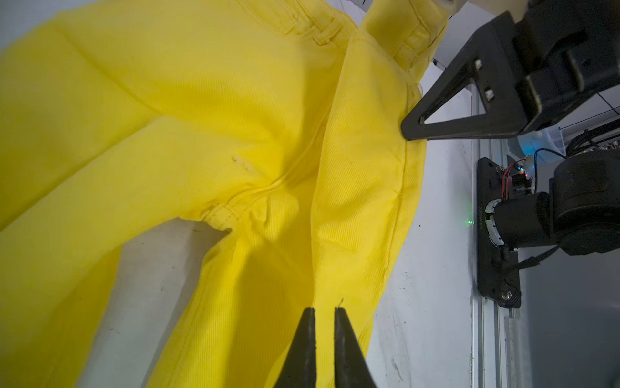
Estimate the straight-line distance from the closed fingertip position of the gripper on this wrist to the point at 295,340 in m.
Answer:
0.018

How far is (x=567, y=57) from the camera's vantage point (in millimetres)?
115

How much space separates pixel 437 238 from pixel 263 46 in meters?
0.280

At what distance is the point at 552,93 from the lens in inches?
4.66

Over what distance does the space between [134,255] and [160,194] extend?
1.99 inches

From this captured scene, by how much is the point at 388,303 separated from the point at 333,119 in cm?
17.8

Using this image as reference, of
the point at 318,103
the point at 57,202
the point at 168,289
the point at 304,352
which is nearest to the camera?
the point at 304,352

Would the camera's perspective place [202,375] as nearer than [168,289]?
Yes

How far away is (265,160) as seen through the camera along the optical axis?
0.184m

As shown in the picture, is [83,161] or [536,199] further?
[536,199]

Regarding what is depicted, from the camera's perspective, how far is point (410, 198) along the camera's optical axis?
18.3cm

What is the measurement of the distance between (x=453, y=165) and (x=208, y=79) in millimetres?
330

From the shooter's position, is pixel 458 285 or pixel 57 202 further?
pixel 458 285

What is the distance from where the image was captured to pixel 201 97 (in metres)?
0.168

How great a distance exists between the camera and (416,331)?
0.750ft

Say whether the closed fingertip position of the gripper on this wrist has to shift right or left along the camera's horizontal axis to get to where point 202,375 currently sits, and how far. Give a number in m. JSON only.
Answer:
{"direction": "left", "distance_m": 0.068}

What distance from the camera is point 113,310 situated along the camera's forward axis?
142mm

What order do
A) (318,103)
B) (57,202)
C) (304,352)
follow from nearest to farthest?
(304,352)
(57,202)
(318,103)

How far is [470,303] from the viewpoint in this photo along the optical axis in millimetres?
271

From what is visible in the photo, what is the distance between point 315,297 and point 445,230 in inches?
8.91

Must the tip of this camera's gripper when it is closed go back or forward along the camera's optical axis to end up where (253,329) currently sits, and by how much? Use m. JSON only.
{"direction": "forward", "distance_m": 0.056}

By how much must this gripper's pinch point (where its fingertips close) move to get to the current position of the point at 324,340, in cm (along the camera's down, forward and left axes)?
(2.8, 3.1, -0.6)

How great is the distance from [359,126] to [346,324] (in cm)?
13.4

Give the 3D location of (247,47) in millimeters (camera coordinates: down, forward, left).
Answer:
(-120, 191, 60)

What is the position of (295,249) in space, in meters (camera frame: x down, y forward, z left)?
(0.040, 0.166, 0.015)

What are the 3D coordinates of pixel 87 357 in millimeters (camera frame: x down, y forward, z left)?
(90, 129, 136)

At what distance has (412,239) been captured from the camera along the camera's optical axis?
25.7 cm
